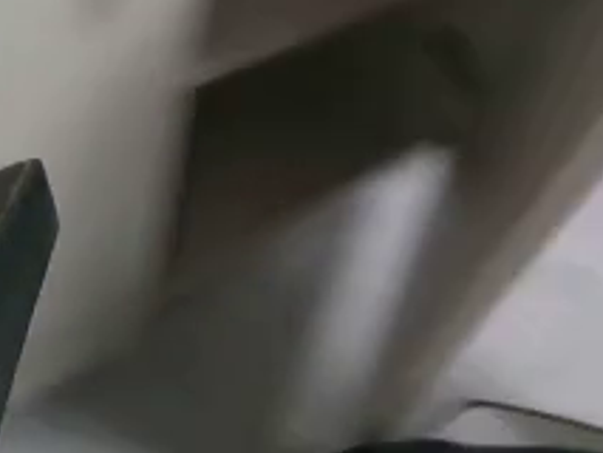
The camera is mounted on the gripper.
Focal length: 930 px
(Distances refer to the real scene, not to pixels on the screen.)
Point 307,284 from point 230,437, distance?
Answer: about 179 millimetres
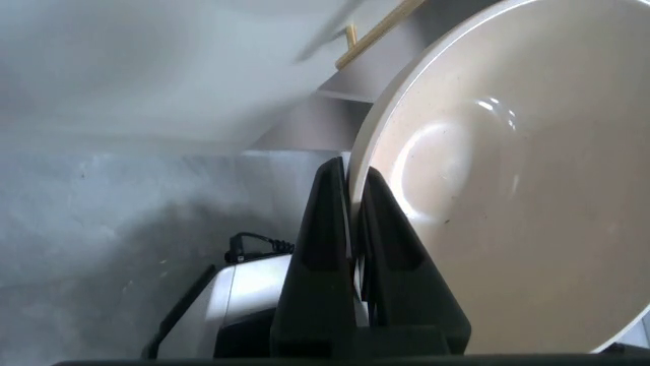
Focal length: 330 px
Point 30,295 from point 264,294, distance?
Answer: about 432 millimetres
